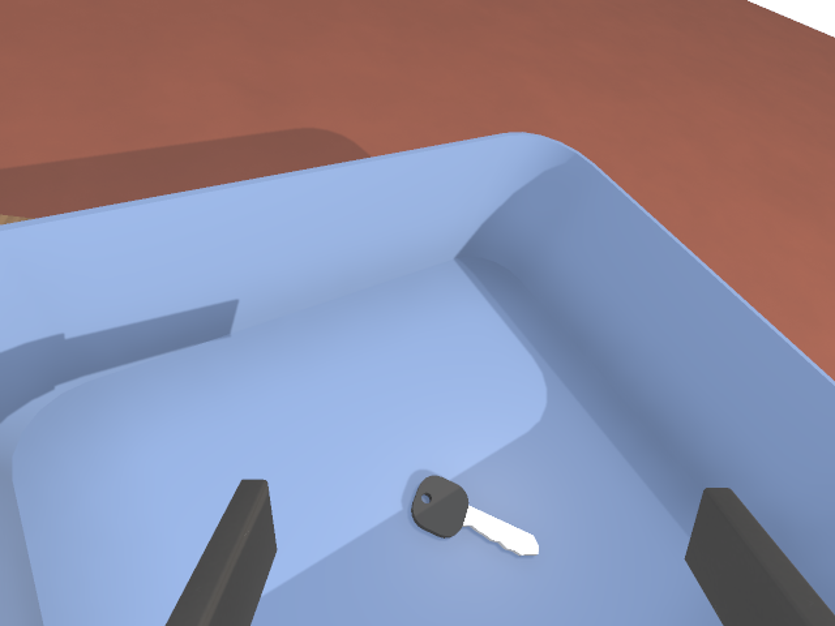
Hey, is the bin seen at [386, 385] within 50 mm of your fingertips right now? (yes/no)
Answer:
No
The gripper tips — how far from the key seen at [458, 514] in millimeters? Just the number.
Answer:
96
Relative to the TCP, is the surface at [304, 151] off to the right? (yes/no)
Answer:
No
Relative to the gripper's current aim, how far over and up or down is the surface at [654, 197] in millimeters? Just the number. Use signs: + is right and down.
Answer:
159, -18
What forward distance along the gripper's axis separates the fingertips from the surface at [654, 197] in millimeters? Just the number.
Answer:
303
How far does the TCP still need to travel forward to reach the level of the surface at [493, 433] in millimeters? Just the number.
Answer:
104
How far do I shift left or right to line up with the surface at [493, 433] in millimeters? Just the number. Positive means right.
Answer:
19
Compute the up-down displacement of the surface at [304, 151] from the gripper's pointing axis in the gripper's own frame. Use millimeters. Just the number. Use signs: + is down.
Answer:
-53
